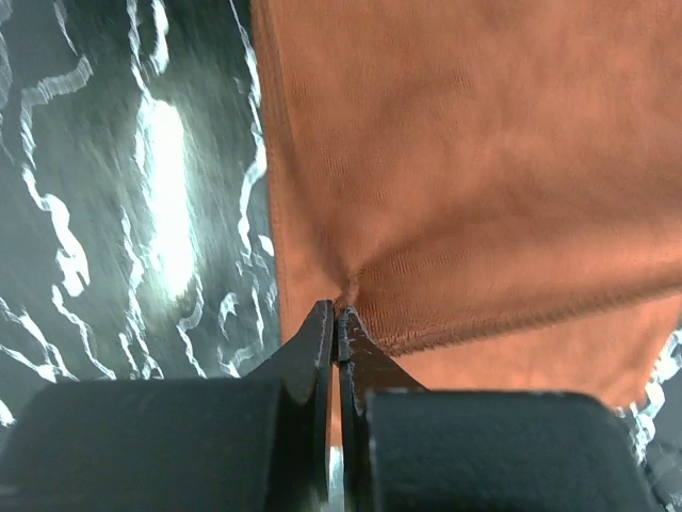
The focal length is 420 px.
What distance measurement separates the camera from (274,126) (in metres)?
0.201

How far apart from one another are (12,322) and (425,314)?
9.15 inches

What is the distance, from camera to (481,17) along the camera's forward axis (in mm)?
186

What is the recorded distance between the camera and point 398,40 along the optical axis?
18.6 centimetres

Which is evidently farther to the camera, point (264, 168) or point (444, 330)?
point (444, 330)

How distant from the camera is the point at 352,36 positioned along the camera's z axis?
18.4 centimetres

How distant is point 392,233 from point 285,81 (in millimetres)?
93

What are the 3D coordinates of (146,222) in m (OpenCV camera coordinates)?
(-0.102, -0.019, 0.215)

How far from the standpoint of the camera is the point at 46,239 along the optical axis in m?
0.211

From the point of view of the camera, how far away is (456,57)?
0.191m

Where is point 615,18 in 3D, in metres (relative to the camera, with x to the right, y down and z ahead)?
(0.131, -0.115, 0.197)

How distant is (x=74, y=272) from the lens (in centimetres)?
22.1

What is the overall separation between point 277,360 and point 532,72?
0.623ft

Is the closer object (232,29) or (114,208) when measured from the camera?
(232,29)

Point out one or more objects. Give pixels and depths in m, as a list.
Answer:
- pinched cloth (469, 192): 0.223 m

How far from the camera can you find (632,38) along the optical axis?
0.202 metres

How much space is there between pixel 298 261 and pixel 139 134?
99 mm
